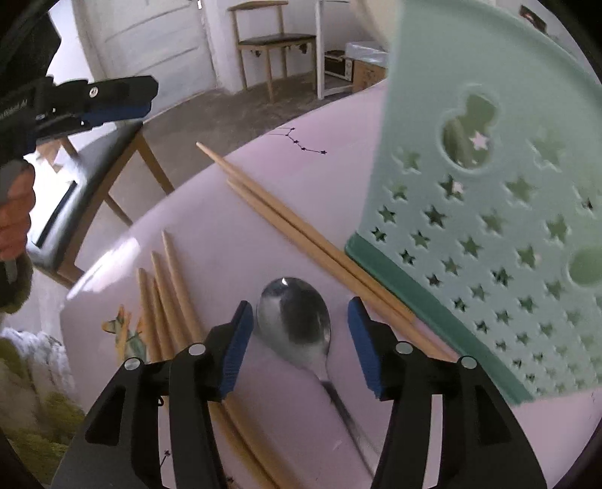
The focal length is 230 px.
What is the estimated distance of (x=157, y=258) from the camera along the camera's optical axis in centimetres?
14.9

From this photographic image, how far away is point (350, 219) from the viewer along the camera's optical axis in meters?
0.160

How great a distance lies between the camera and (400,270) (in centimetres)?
11.7

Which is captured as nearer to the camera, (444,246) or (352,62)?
(444,246)

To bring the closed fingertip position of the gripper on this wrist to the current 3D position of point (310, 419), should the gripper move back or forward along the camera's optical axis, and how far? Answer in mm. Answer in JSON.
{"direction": "back", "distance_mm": 31}

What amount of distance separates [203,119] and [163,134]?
0.923 feet

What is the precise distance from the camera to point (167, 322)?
127 mm

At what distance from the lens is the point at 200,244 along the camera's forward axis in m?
0.154

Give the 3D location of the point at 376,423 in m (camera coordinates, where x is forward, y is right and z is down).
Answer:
(0.094, 0.042, 0.095)

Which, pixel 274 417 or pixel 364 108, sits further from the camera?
pixel 364 108

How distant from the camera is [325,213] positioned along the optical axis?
0.163 metres

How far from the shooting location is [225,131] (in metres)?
1.071

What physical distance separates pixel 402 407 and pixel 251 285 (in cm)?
10.8

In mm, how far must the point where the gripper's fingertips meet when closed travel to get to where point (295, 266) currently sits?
29

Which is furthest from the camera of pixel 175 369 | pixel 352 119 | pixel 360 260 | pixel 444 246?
pixel 352 119

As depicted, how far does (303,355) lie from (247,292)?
2.01 inches

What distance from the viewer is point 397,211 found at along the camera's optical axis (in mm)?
94

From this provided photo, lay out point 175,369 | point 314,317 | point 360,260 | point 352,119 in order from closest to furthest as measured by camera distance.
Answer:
point 175,369 → point 314,317 → point 360,260 → point 352,119

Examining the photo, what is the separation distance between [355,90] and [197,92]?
1.224m

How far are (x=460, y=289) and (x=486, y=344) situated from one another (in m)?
0.043

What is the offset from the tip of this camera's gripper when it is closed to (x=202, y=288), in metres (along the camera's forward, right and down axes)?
(0.009, -0.062, -0.011)

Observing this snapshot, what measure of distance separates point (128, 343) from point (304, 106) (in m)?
1.389

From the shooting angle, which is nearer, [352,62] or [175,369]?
[175,369]

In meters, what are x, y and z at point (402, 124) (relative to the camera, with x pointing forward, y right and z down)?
(0.064, 0.035, -0.042)

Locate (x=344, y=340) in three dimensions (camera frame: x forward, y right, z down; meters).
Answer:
(0.120, 0.025, 0.051)

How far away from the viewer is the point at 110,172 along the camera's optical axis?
1.116 feet

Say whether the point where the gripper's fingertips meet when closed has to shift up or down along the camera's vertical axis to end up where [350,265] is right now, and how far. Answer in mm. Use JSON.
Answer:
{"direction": "up", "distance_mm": 27}
